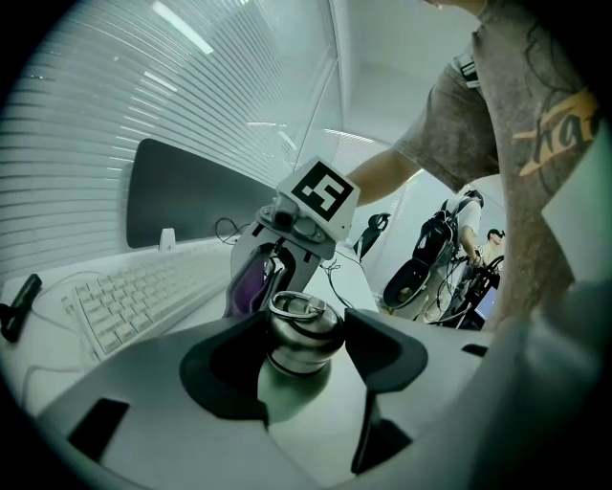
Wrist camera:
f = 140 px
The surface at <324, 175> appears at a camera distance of 159 millimetres.
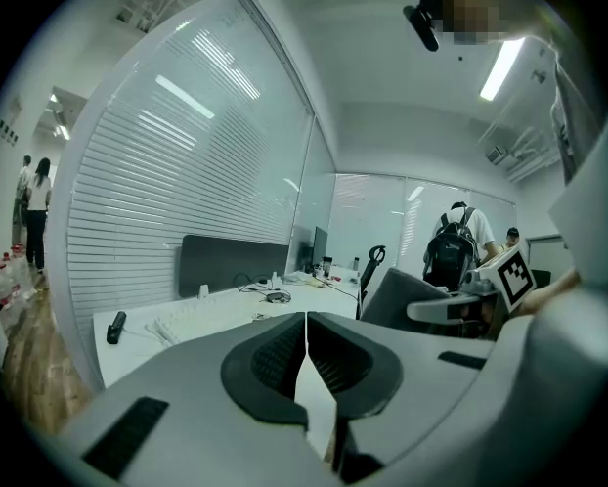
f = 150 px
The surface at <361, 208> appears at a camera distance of 2301 millimetres.
